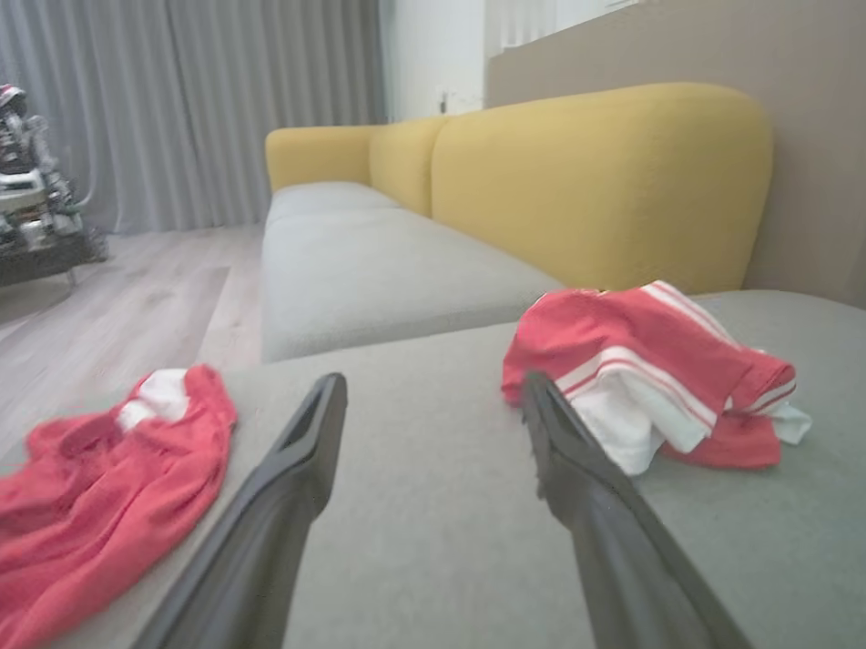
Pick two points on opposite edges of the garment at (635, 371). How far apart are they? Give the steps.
Physical size ≈ 20.3 cm
Edges: (531, 308), (779, 458)
Size in the image = √((779 − 531)² + (458 − 308)²) = 290 px
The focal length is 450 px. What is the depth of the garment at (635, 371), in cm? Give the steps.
Distance from the camera = focal length × physical size / size in the image = 450 × 20.3 / 290 = 31.5 cm
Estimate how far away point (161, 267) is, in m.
2.30
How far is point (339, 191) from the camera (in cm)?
202.3
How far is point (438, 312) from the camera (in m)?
0.72
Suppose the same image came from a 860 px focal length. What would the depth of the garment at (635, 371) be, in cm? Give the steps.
Distance from the camera = focal length × physical size / size in the image = 860 × 20.3 / 290 = 60.2 cm
